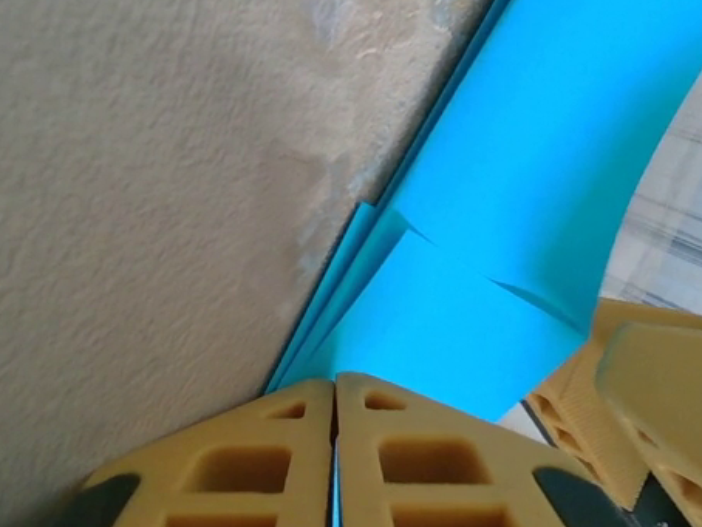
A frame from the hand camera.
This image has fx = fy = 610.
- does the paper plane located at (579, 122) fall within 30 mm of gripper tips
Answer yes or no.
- no
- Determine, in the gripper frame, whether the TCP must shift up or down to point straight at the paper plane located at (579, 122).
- up
